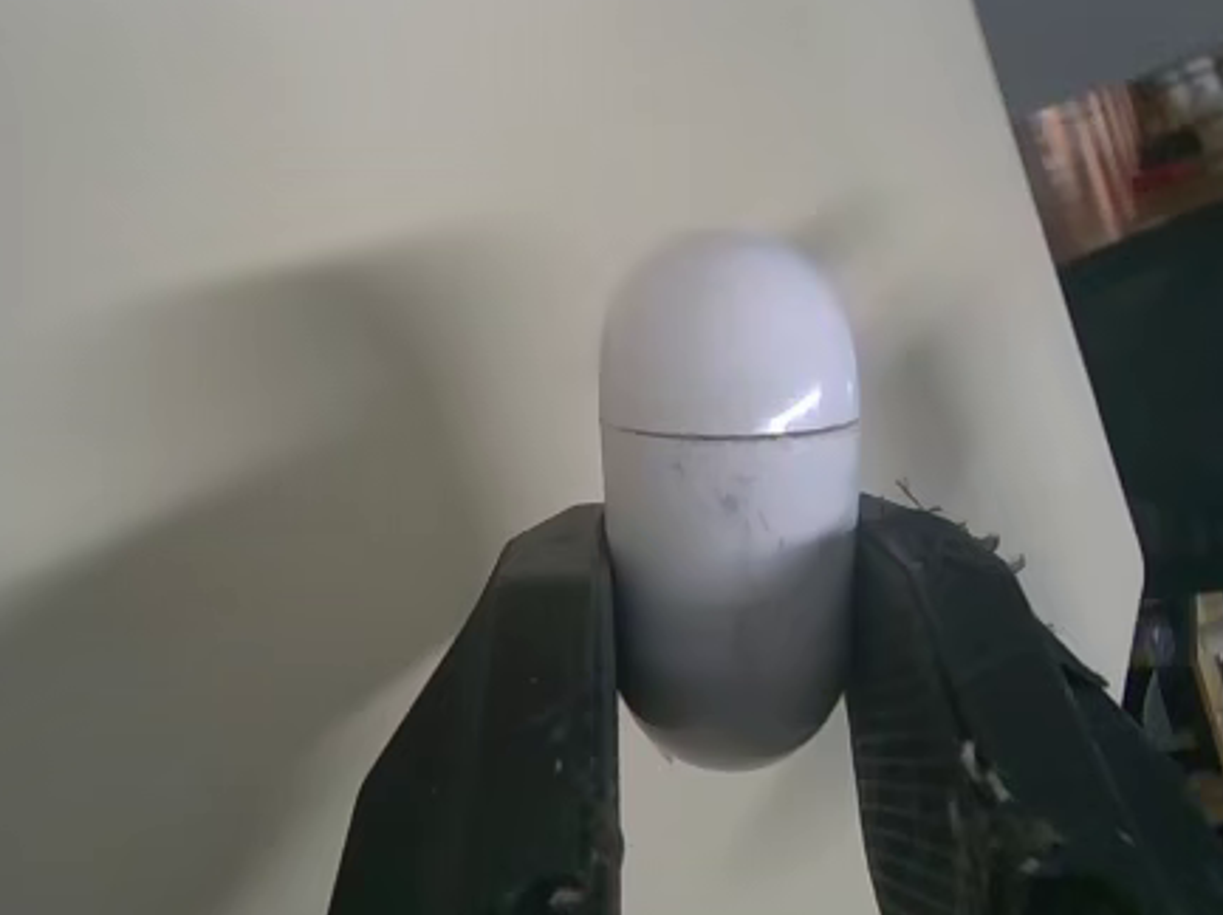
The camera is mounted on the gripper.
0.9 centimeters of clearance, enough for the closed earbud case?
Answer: No
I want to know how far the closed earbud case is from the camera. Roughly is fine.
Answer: 8 centimeters
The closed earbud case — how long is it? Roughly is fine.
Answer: 4 centimeters
